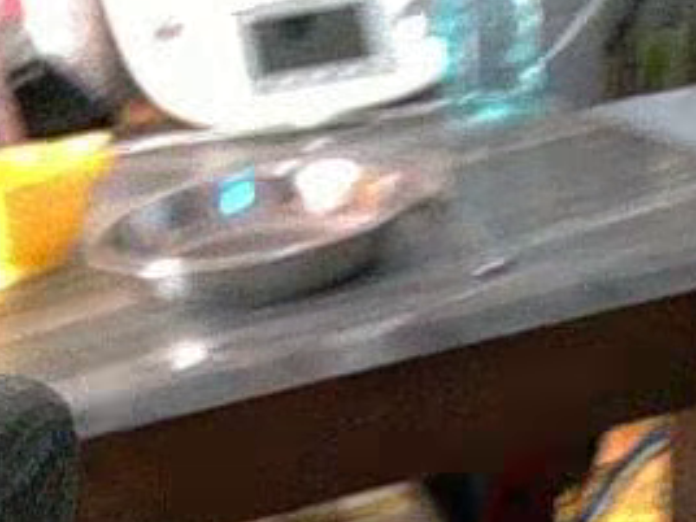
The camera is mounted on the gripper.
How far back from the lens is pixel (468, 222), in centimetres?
Depth: 55.1 centimetres.
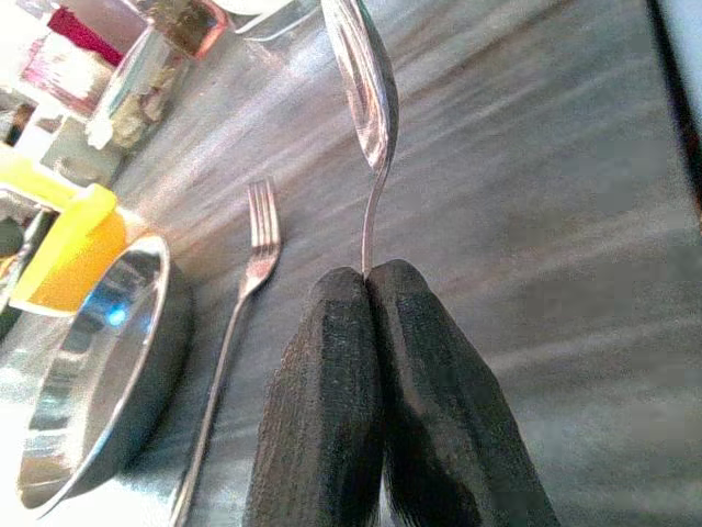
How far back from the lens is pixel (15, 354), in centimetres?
Depth: 57.6 centimetres.
